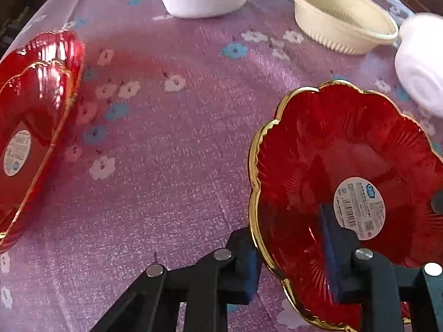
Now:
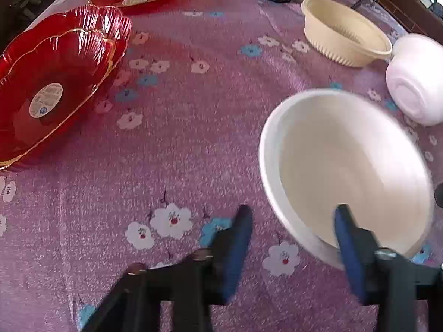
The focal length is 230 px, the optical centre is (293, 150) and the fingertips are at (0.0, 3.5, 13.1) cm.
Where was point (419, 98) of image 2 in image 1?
[437, 88]
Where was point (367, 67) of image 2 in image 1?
[371, 53]
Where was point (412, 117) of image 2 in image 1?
[429, 109]
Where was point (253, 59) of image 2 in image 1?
[238, 61]
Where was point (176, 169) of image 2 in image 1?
[163, 224]
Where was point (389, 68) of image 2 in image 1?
[399, 55]
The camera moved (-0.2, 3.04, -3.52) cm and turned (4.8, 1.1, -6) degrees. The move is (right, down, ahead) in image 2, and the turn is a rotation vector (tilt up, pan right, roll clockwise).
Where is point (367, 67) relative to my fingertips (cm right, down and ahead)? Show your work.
In image 1: (371, 53)
Lens distortion: too large to triangulate
Depth ≈ 31.7 cm
Right of the camera ≈ 11.1 cm
Down from the camera ≈ -12.5 cm
Offset = (right, down, depth) − fingertips = (11.1, -12.5, 31.7) − (0.0, 3.5, 13.1) = (11.1, -16.0, 18.6) cm
Would closing now pinch that exact spot? no
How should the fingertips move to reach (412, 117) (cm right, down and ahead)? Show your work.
In image 1: (429, 109)
Lens distortion: large, but it has little effect on this depth
Corrected for the turn = (429, 109) rotated by (-4.8, -1.1, 6) degrees = (424, 143)
Shift in y = 143 − 117 = 26 px
Pixels from centre = 143 − 150 = -7 px
Depth = (focal length × move down − pixels from centre × move ahead) / shift = (230 × 3.04 − (-7) × (-3.52)) / 26 = (699.2 − 24.64) / 26 = 674.56 / 26 = 25.9 cm
Right of the camera ≈ 14.9 cm
Down from the camera ≈ -4.1 cm
Offset = (right, down, depth) − fingertips = (14.9, -4.1, 25.9) − (0.0, 3.5, 13.1) = (14.9, -7.6, 12.8) cm
Would closing now pinch that exact spot? no
